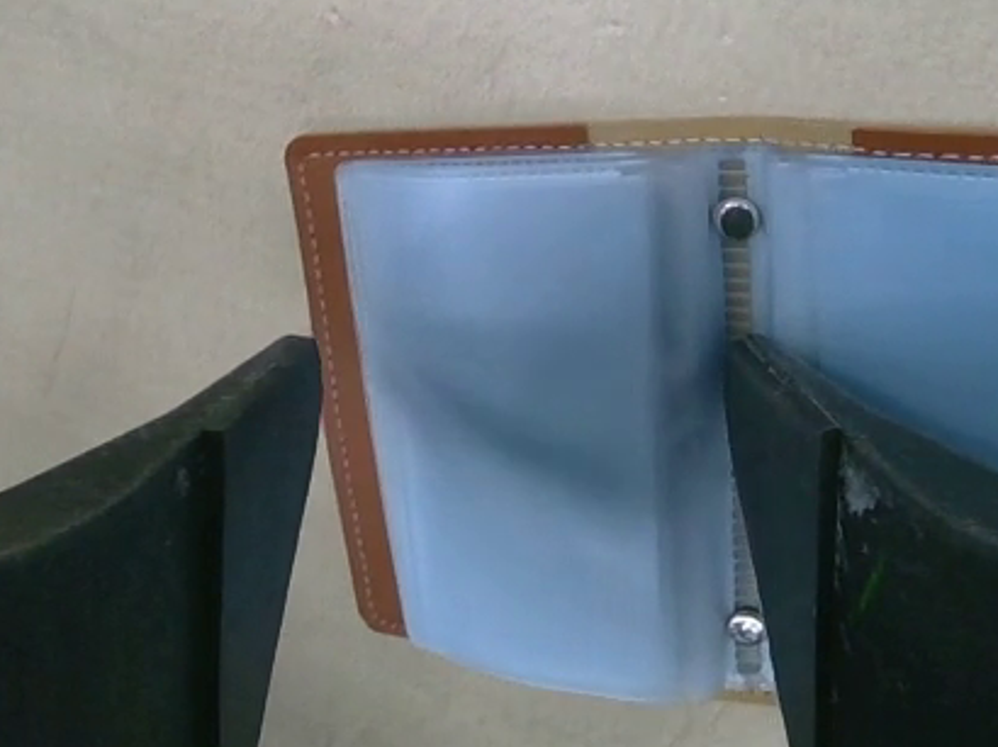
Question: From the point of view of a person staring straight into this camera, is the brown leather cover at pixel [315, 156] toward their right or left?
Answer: Right.

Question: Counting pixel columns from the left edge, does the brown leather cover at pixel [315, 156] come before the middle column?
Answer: Yes.

